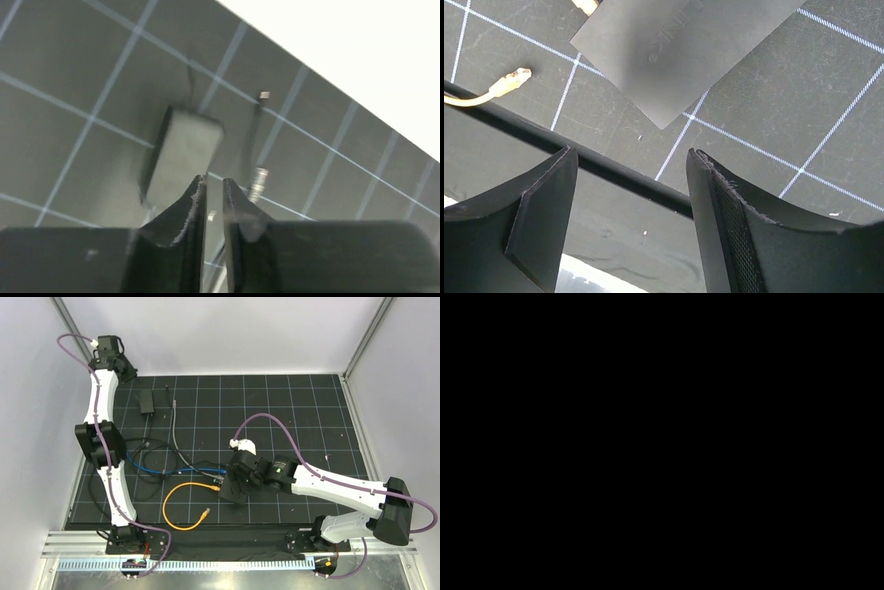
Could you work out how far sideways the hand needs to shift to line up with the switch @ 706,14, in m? right: 0.050
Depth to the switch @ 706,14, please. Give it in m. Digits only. 0.210
